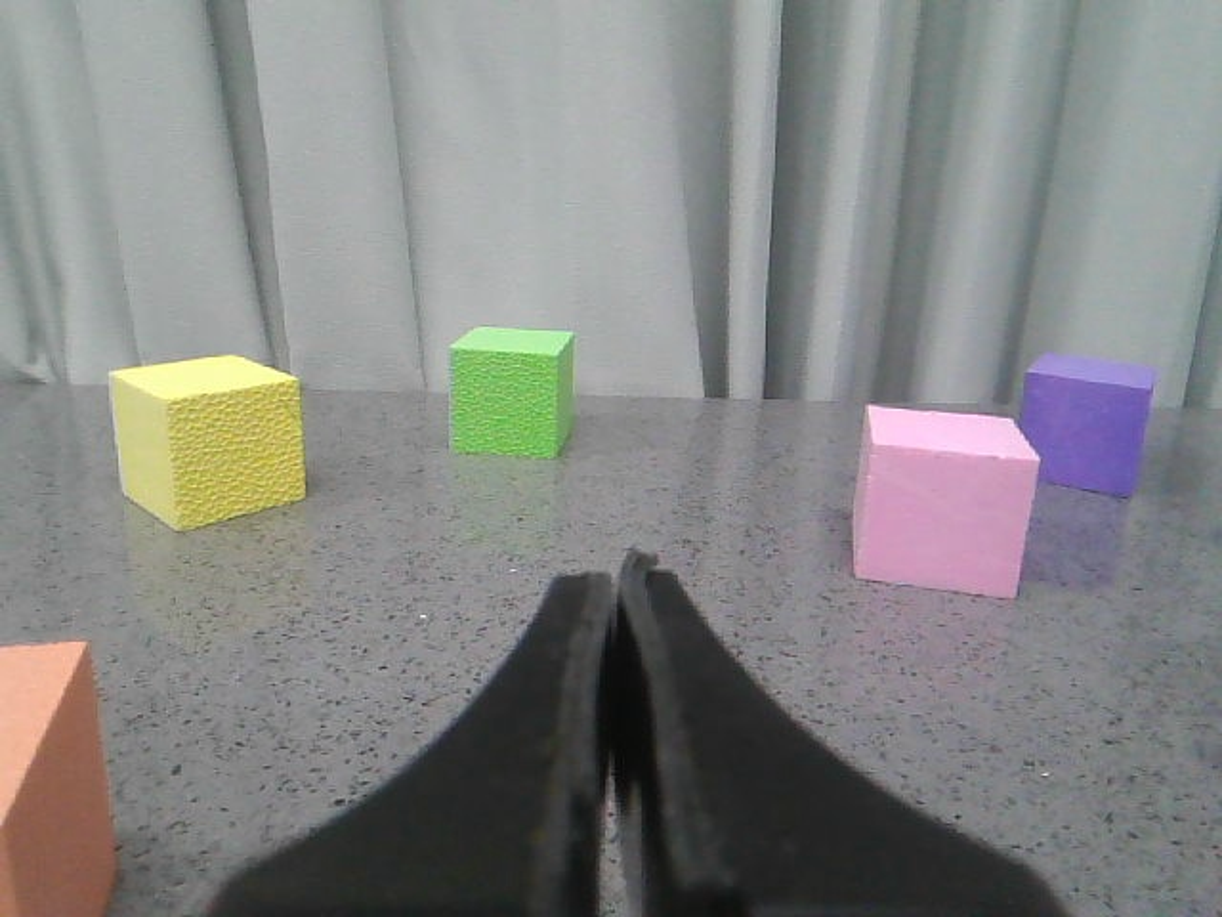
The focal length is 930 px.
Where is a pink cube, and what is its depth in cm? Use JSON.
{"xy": [944, 497], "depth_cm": 37.2}
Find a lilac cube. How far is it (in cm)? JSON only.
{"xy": [1083, 415], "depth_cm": 49.8}
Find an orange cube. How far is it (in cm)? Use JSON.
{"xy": [58, 835], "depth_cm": 18.0}
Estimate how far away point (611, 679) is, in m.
0.11
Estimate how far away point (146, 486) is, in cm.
42.4
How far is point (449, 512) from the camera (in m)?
0.44
